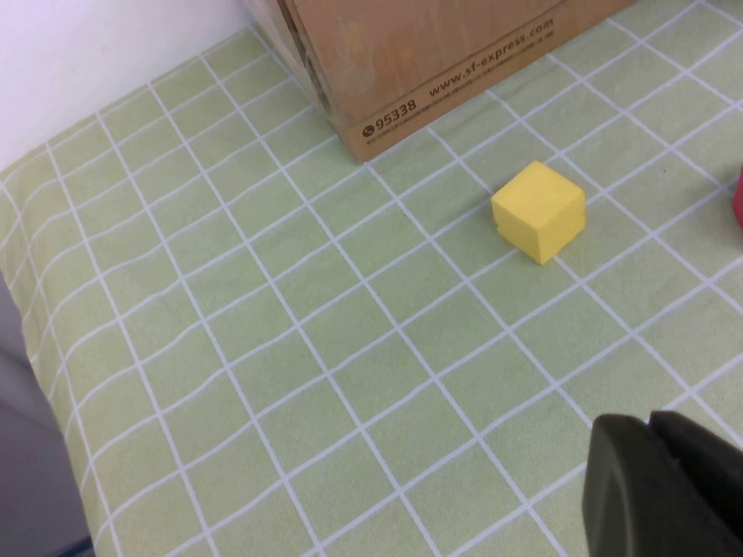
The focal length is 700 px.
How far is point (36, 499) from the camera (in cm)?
90.3
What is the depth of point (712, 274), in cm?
37.4
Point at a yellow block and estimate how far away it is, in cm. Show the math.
Location: (539, 210)
Edge pixels: (509, 241), (569, 180)
Apparent span = sqrt((569 - 509)^2 + (241 - 180)^2) = 86 px
True span ≈ 4.8 cm
Distance from the camera = focal length * true span / apparent span = 700 * 4.8 / 86 = 39.1 cm
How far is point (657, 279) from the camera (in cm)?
38.1
